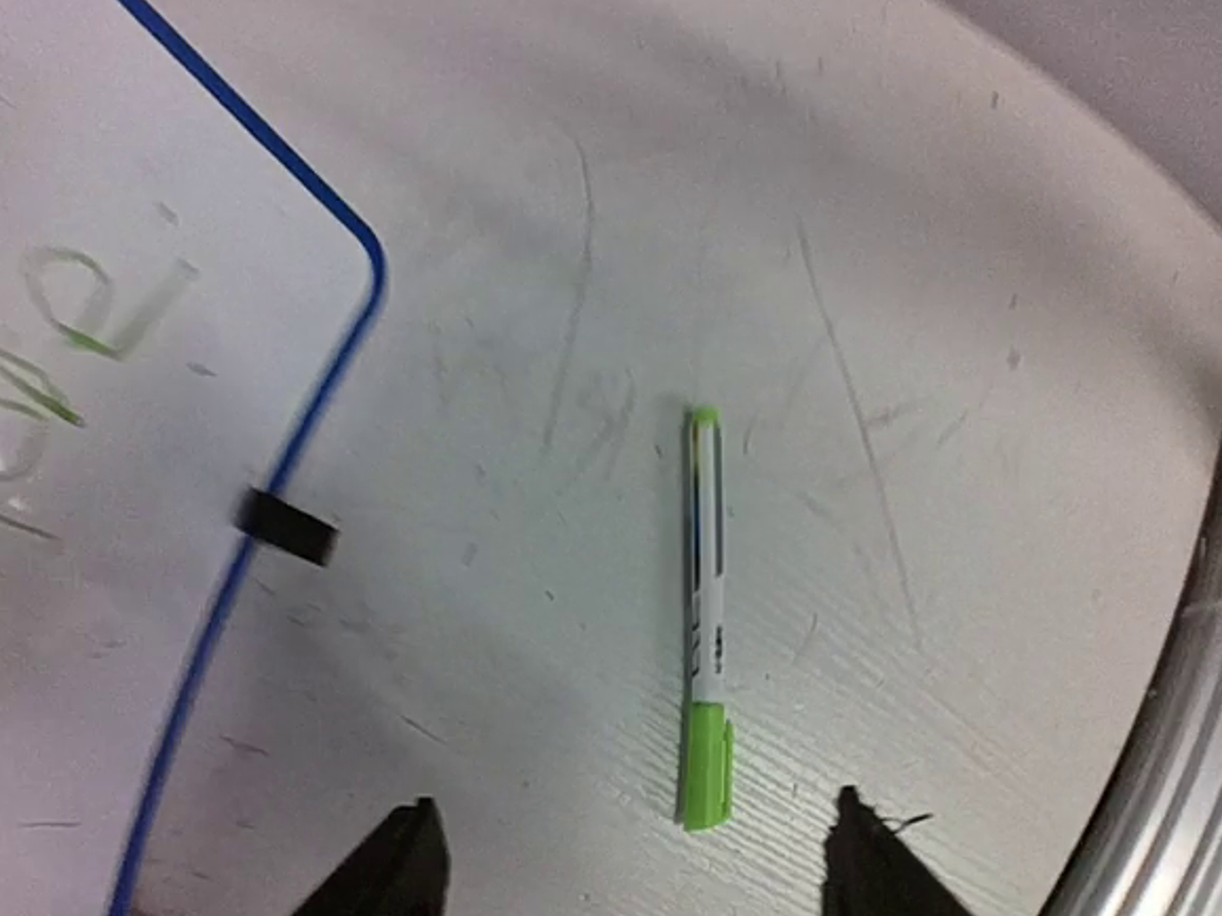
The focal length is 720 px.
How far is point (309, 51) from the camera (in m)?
0.291
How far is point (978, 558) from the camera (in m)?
0.253
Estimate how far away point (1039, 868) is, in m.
0.219
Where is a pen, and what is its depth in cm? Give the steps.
Pixel: (705, 613)
Edges: (704, 830), (713, 410)
Apparent span = √((713 - 704)² + (830 - 410)²) = 420 px
Actual span ≈ 14.4 cm
Depth = focal length · actual span / apparent span = 720 · 14.4 / 420 = 24.7 cm
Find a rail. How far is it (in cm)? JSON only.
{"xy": [1197, 678], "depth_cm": 24.0}
